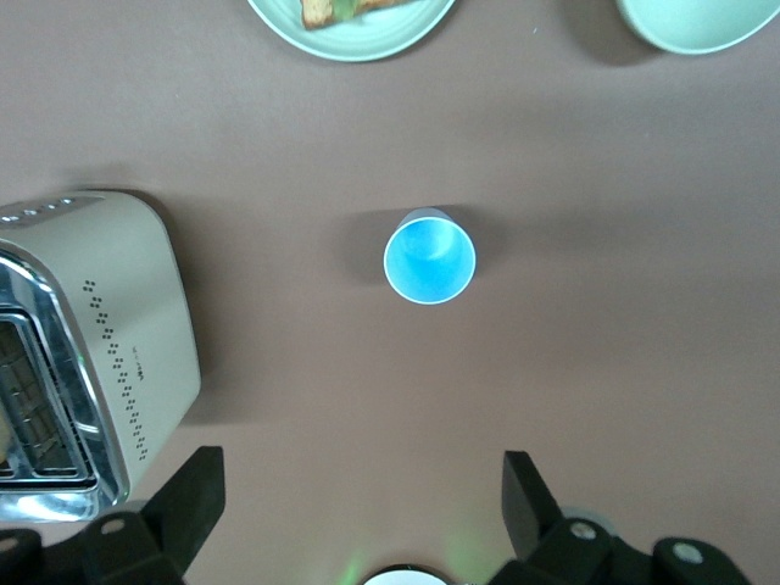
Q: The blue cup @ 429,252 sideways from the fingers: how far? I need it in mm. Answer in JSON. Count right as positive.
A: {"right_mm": 46}
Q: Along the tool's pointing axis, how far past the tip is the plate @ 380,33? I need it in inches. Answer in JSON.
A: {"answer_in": 10.0}
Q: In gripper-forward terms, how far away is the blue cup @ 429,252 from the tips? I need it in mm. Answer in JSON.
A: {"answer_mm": 320}
